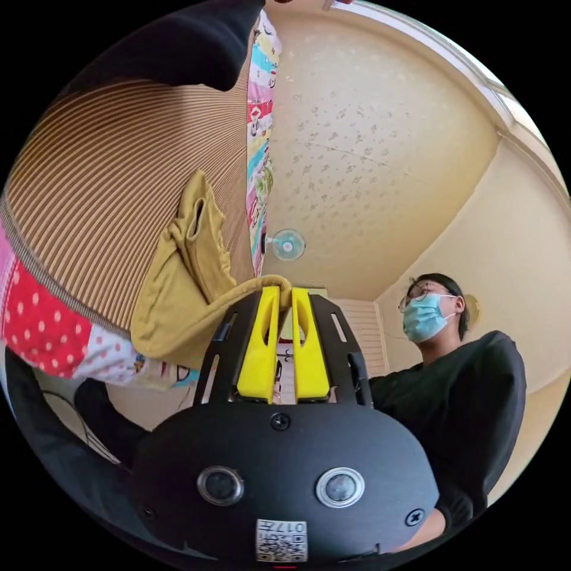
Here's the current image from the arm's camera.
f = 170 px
(1) what is distance of pixel (x=327, y=159) to the camera
[feet]
Solution: 3.6ft
(2) the depth at pixel (x=345, y=267) (feet)?
Solution: 7.7ft
(3) Pixel (x=339, y=257) is how far from the camera (feet)?
Solution: 7.1ft
(4) I'm trying to tell which is farther from the camera, pixel (x=193, y=171) or pixel (x=259, y=424).
Solution: pixel (x=193, y=171)
(5) how far away is pixel (x=383, y=321) from the camera in this shot
[feet]
Solution: 10.0ft
(6) camera to pixel (x=342, y=255) distance pls
[feet]
Solution: 7.0ft
(7) How far apart, point to point, are pixel (x=345, y=267) and pixel (x=383, y=321) (feet)?
Solution: 5.2ft
